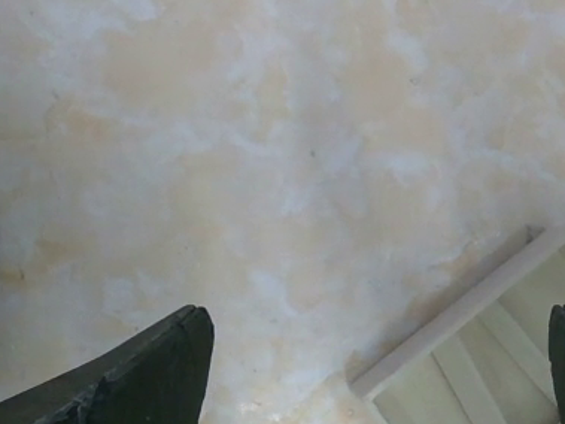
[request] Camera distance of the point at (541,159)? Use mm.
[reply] 321 millimeters.
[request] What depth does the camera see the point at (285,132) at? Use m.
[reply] 0.308 meters.
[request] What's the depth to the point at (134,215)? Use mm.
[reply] 299 millimeters.
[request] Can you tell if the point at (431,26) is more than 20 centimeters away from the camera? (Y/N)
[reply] Y.
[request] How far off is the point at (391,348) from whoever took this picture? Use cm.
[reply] 30.7 centimeters.
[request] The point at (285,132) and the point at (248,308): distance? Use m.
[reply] 0.084 meters.
